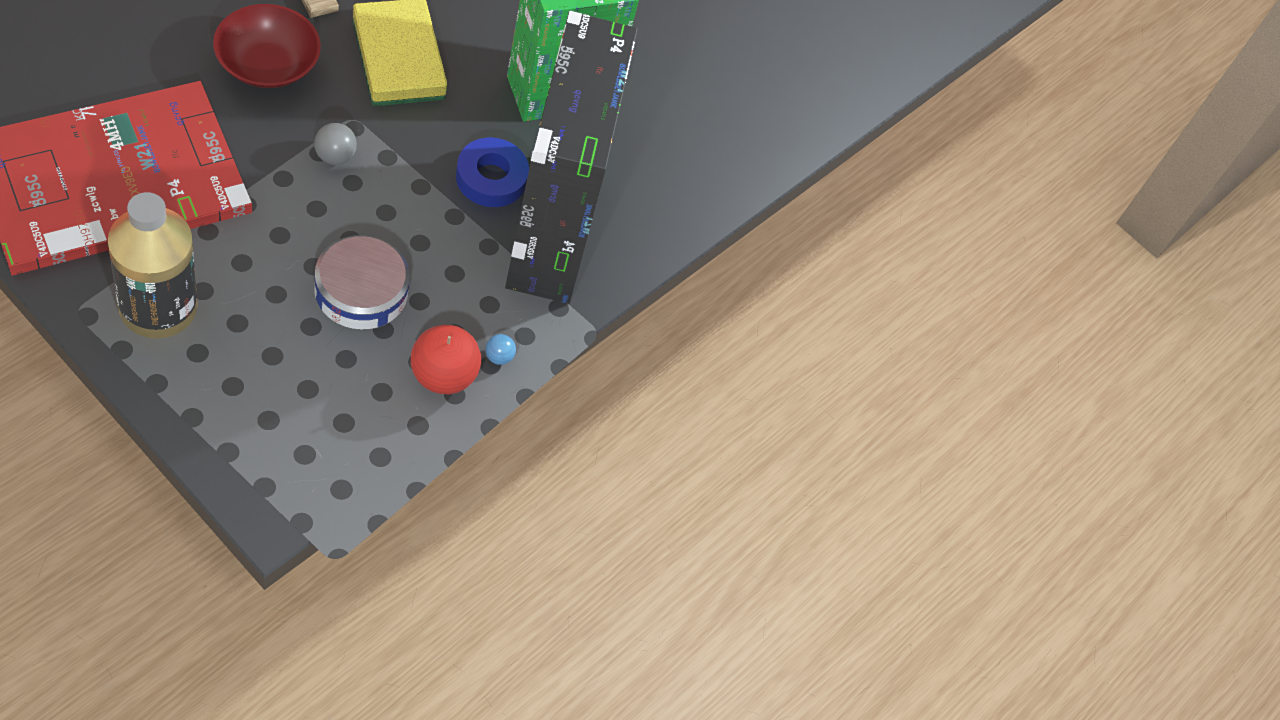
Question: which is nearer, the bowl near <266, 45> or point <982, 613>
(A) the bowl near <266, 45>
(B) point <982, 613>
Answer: A

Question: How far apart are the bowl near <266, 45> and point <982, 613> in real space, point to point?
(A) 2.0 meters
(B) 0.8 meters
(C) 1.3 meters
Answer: C

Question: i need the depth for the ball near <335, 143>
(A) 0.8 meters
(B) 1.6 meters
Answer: B

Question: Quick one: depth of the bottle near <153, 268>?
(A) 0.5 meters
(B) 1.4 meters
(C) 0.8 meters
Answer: B

